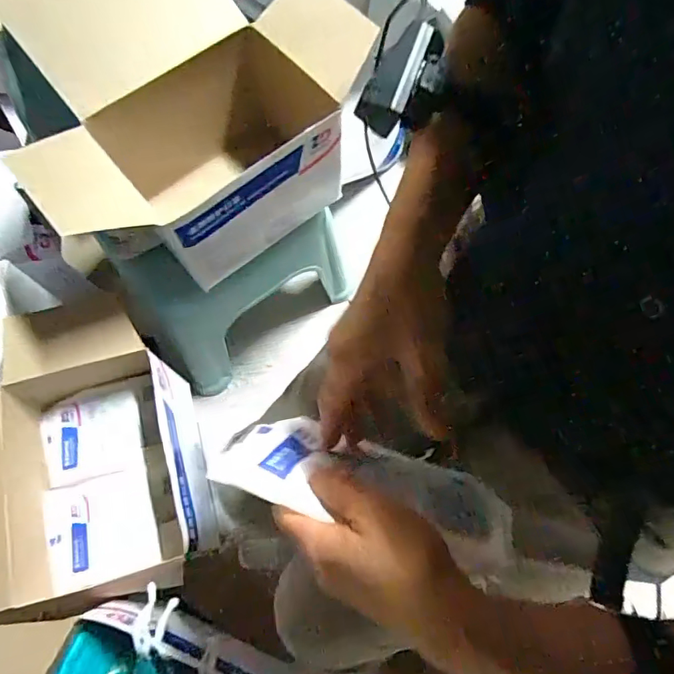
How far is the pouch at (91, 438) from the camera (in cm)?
69.3
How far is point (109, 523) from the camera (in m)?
0.640
